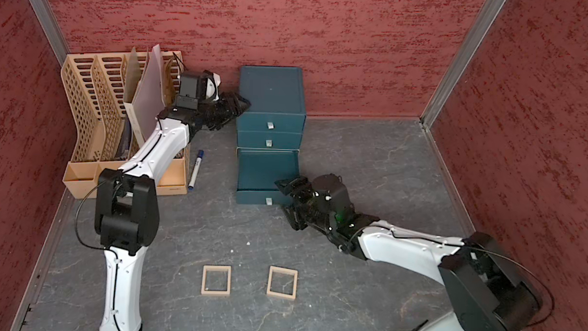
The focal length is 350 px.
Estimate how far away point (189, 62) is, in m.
1.08
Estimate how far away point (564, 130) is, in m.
0.74
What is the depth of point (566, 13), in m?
0.74
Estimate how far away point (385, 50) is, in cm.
106.2
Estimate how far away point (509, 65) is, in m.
0.90
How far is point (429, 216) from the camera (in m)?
1.00
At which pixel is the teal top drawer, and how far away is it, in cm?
(291, 122), 96.2 cm
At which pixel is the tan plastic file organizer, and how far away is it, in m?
(95, 83), 0.991 m
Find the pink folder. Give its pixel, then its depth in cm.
(149, 100), 93.0 cm
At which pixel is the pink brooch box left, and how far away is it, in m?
(215, 279), 0.880 m
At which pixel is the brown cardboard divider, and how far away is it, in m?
(131, 62), 0.995 m
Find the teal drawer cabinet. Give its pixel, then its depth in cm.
(274, 118), 96.3 cm
